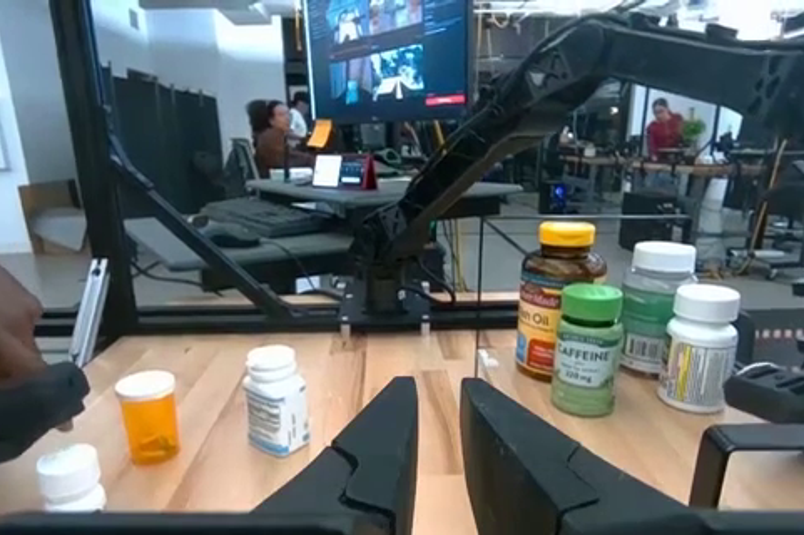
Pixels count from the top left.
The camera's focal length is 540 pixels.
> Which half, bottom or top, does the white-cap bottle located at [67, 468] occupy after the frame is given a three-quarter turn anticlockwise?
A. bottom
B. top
B. top
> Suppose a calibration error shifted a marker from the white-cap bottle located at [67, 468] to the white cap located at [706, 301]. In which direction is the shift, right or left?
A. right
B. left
A. right
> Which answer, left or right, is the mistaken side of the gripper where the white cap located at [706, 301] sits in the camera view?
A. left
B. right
A. left
